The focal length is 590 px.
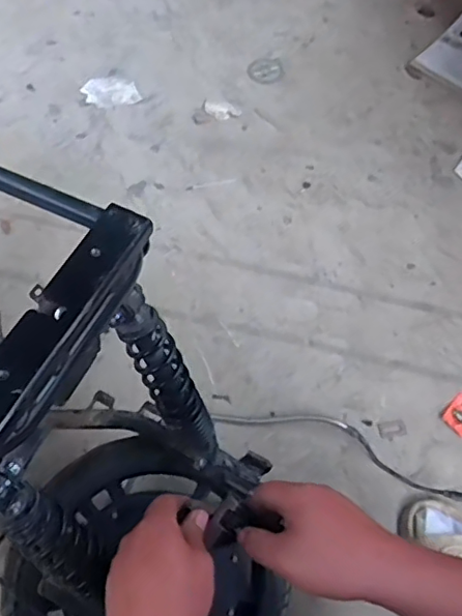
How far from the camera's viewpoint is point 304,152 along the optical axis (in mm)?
1305

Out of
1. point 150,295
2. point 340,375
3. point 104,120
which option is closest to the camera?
point 340,375

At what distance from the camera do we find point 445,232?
121.5 centimetres

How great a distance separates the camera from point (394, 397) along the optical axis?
3.421 ft

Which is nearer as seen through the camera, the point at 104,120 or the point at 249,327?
the point at 249,327

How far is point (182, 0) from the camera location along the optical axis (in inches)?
58.88

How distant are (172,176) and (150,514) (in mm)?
916

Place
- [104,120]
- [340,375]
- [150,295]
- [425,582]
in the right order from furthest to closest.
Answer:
[104,120] → [150,295] → [340,375] → [425,582]

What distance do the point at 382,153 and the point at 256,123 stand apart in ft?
0.936

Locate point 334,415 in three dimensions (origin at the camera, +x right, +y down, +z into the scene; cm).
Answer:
(17.3, 18.3, 100.9)

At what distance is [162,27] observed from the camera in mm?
1404

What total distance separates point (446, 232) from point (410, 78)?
18.18 inches

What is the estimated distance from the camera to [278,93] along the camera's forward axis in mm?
1357

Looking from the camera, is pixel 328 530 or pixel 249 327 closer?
pixel 328 530

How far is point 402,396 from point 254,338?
27.7 centimetres

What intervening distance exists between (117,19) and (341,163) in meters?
0.687

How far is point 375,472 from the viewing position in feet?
3.175

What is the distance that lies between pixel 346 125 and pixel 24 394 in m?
1.143

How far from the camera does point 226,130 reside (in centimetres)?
132.2

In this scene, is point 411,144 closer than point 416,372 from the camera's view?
No

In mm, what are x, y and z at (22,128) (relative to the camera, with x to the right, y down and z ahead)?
(-475, -407, 1323)

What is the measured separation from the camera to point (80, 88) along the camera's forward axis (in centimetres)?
134.5

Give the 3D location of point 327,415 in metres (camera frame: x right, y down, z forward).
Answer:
(0.163, 0.182, 1.007)
